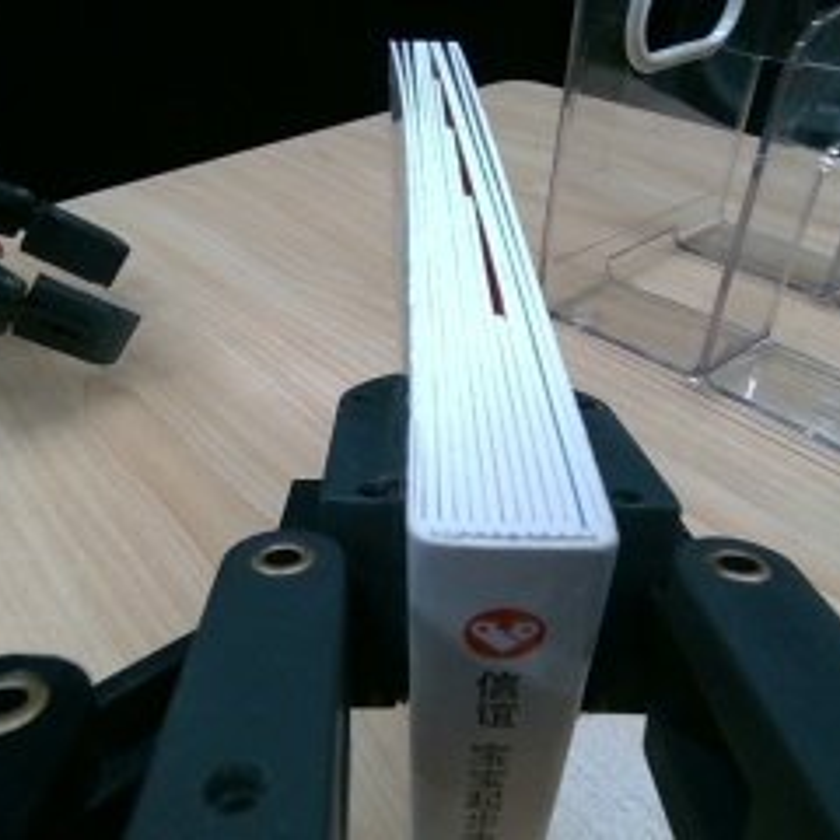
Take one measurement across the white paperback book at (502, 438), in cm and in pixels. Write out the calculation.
Real span ≈ 1.8 cm
Edge pixels: (407, 441), (586, 436)
Apparent span = √((586 − 407)² + (441 − 436)²) = 179 px
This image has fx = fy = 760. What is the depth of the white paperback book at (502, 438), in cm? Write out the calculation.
Distance from the camera = focal length × real span / apparent span = 760 × 1.8 / 179 = 7.6 cm
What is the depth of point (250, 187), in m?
0.459
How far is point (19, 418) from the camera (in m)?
0.281
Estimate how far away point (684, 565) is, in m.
0.073
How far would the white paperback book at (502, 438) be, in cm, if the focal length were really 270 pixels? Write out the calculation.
Distance from the camera = focal length × real span / apparent span = 270 × 1.8 / 179 = 2.7 cm
